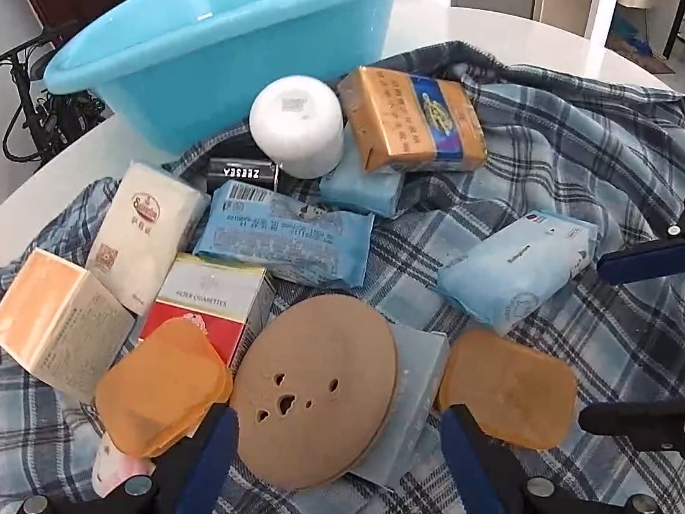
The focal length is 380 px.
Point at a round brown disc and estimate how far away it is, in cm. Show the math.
Location: (318, 389)
Opposite edges: (269, 483), (360, 301)
Span in the image = √((360 - 269)² + (483 - 301)²) = 203 px
Physical span ≈ 7.9 cm
Distance = focal length × physical span / span in the image = 380 × 7.9 / 203 = 14.8 cm
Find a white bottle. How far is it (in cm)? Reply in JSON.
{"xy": [297, 119], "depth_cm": 13.9}
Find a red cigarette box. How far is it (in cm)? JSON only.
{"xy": [210, 308], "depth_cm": 17.5}
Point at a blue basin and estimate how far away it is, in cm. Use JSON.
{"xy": [228, 47], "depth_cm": 15.2}
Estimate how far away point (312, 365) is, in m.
0.145
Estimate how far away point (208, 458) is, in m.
0.089
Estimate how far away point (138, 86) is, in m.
0.168
